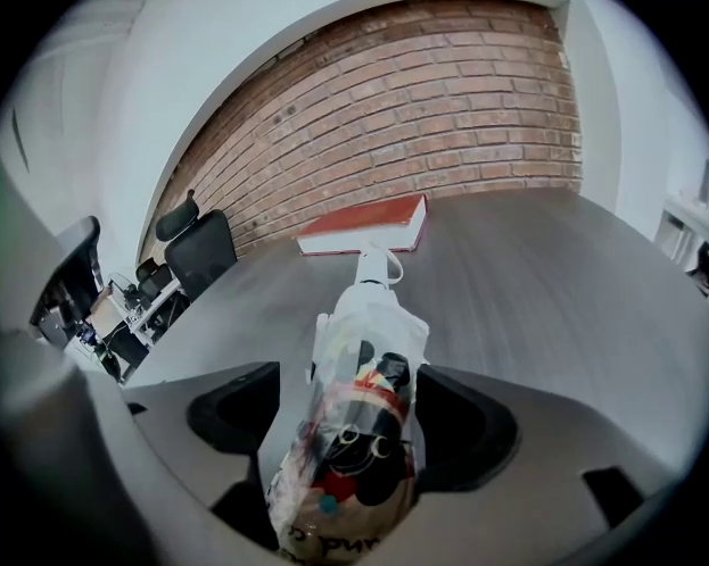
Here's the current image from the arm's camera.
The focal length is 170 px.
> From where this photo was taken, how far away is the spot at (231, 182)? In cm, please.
Estimated at 70.0 centimetres.
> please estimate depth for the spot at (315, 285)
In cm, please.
Its depth is about 28.8 centimetres.
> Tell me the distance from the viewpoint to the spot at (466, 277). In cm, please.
Maybe 18.8 centimetres.
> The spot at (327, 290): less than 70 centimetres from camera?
Yes
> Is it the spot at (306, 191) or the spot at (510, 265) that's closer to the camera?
Pretty sure it's the spot at (510, 265).
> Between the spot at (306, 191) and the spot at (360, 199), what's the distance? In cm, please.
~23.6 centimetres
